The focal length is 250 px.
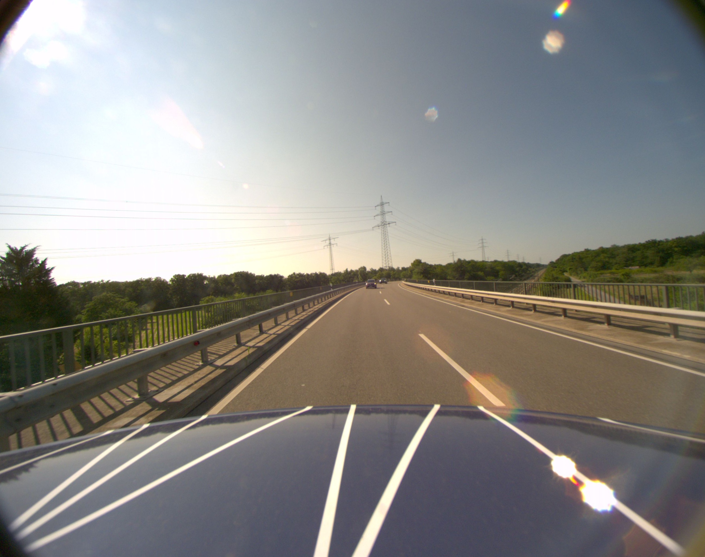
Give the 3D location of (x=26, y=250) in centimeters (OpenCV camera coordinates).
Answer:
(-3027, -284, 2289)

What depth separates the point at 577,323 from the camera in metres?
7.36

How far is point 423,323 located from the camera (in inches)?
353

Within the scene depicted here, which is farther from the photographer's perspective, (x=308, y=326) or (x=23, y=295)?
(x=23, y=295)

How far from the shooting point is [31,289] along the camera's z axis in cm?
2203

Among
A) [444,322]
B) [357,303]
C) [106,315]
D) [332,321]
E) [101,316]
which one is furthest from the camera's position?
[101,316]

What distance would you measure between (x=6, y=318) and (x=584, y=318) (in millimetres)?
38512

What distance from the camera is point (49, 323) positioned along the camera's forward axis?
939 inches

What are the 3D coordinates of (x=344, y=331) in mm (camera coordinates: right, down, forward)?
(-305, 1627, 7999)

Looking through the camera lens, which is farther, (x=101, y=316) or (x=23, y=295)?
(x=101, y=316)

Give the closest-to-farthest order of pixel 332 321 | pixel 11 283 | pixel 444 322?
pixel 444 322 < pixel 332 321 < pixel 11 283

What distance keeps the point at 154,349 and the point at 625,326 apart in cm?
1104

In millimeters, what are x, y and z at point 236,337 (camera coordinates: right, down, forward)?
(-2520, 1218, 5328)

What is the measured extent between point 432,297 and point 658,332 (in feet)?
43.1

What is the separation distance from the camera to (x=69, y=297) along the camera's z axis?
24.1 m

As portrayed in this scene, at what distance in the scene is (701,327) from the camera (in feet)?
14.2

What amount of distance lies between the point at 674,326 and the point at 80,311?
129 feet

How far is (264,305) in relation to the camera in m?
9.99

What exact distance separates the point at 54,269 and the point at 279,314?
3129cm

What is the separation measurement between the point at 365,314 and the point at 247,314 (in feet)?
17.0

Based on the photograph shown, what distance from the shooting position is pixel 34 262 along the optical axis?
74.0ft

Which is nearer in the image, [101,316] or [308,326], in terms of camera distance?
[308,326]

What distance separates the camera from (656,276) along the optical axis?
68.5m
